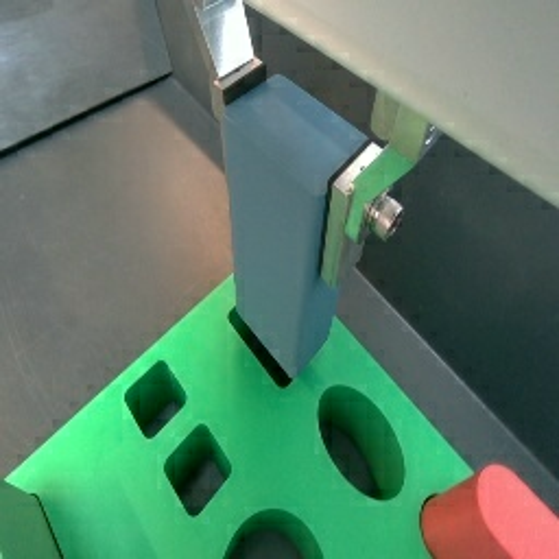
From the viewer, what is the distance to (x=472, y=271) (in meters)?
0.25

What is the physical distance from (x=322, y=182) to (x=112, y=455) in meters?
0.15

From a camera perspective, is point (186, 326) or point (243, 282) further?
point (186, 326)

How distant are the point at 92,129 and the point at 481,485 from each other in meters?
0.41

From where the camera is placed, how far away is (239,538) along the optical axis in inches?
7.25

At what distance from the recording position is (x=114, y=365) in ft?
0.82

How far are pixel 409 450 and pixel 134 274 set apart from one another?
23.0 centimetres

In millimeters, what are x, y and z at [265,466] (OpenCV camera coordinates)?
(-4, 75, 181)

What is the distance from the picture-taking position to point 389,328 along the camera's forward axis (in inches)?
11.27

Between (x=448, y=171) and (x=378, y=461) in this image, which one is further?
(x=448, y=171)

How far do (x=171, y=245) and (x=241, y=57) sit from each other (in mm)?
196

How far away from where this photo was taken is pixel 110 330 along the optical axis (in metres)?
0.26

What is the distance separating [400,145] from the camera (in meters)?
0.10

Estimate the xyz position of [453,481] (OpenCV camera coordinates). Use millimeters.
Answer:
(99, 84, 186)

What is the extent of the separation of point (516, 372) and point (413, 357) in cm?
6.9

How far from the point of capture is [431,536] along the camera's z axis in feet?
0.55

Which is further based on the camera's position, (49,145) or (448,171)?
(49,145)

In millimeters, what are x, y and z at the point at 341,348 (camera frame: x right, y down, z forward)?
(44, 33, 218)

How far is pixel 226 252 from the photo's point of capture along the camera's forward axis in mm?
306

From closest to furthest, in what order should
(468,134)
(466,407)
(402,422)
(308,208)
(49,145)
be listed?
1. (468,134)
2. (308,208)
3. (402,422)
4. (466,407)
5. (49,145)

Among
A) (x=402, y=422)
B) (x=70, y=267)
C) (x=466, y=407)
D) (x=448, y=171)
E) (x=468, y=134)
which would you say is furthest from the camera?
(x=70, y=267)

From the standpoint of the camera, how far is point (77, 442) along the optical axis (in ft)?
0.58

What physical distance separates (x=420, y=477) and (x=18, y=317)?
293 millimetres
